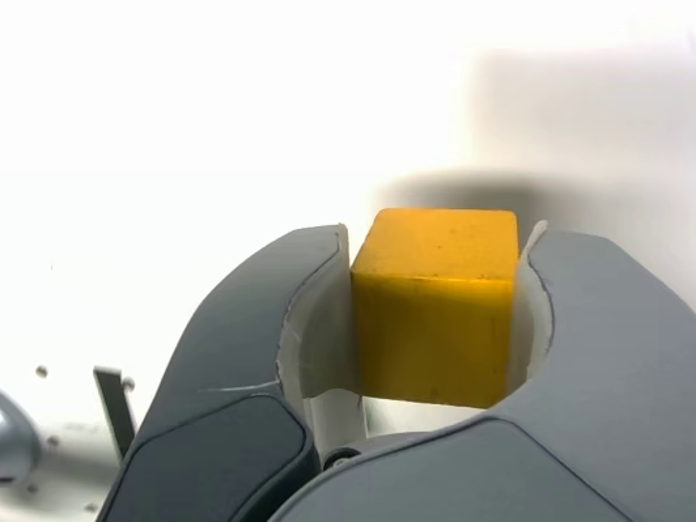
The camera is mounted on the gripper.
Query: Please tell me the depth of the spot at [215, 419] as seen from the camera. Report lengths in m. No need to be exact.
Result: 0.07 m
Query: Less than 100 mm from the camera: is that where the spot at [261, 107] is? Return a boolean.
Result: false
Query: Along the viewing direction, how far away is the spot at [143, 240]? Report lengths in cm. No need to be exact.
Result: 28 cm
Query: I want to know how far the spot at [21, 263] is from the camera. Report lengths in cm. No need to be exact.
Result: 30 cm
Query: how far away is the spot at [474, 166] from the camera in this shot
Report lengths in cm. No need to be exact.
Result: 22 cm
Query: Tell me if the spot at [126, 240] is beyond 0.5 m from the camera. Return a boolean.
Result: false
